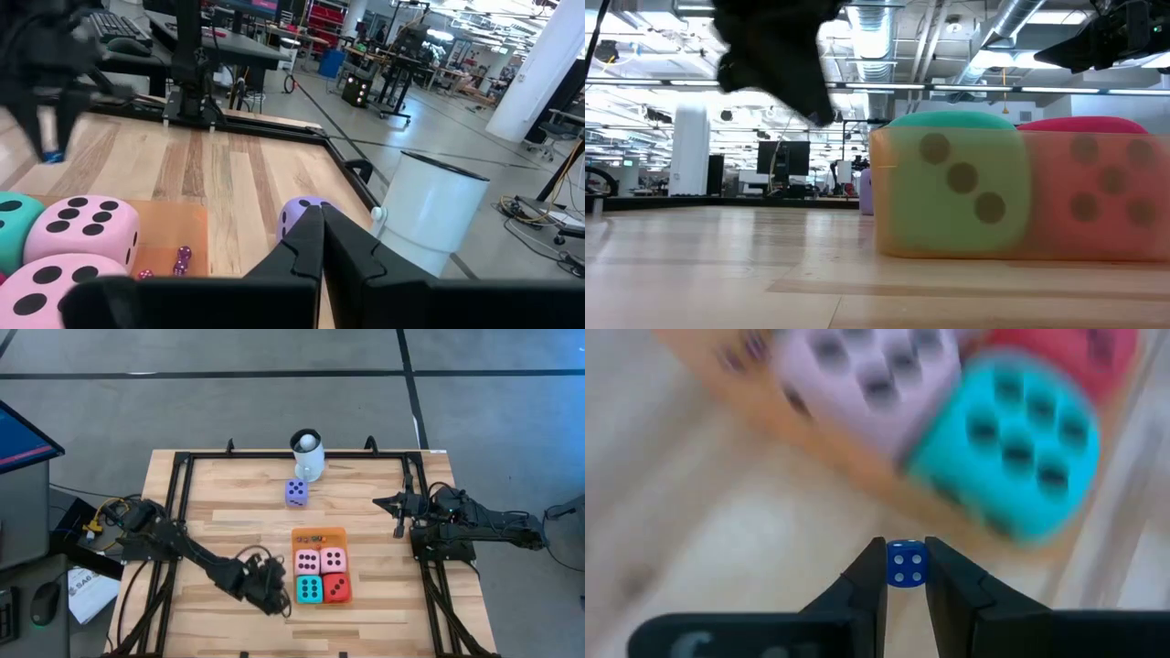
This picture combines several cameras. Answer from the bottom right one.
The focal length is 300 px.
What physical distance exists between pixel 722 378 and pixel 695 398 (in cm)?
2.4

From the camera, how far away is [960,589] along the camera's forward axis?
0.07 meters

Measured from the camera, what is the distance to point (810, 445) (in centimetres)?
20.4

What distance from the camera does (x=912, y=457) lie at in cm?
14.7

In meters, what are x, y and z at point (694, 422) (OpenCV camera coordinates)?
(-0.125, -0.050, 0.198)

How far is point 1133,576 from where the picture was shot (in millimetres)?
217

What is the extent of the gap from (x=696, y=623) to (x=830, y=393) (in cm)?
11.3

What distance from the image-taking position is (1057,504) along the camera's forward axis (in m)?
0.13

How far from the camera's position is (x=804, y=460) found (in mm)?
202

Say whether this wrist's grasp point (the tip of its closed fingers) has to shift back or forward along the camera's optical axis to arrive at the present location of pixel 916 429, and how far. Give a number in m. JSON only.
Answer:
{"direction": "forward", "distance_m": 0.028}

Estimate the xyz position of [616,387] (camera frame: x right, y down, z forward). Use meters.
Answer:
(-0.176, -0.074, 0.197)

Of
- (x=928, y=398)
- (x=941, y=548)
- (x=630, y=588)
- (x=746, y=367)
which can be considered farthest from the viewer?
(x=746, y=367)

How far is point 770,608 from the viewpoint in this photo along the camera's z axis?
0.581ft

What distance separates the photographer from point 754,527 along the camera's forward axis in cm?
18.7

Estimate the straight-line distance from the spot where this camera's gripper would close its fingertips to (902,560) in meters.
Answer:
0.008

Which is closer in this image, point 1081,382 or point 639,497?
point 1081,382

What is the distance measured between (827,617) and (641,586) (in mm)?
193

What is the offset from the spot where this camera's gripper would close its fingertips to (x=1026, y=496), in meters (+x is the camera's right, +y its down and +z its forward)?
(0.055, -0.019, 0.021)

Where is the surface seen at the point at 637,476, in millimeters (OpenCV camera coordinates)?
(-152, -13, 185)

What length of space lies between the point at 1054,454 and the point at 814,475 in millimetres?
141

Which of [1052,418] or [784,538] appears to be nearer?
[1052,418]

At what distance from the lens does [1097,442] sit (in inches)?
5.58

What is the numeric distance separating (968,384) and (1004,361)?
0.02 metres

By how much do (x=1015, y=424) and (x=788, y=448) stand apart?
141 millimetres

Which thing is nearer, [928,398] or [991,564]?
[928,398]

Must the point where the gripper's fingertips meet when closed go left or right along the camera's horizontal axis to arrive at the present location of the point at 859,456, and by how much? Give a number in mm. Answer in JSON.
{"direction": "left", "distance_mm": 20}

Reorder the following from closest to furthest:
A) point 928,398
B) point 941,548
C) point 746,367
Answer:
point 941,548 < point 928,398 < point 746,367
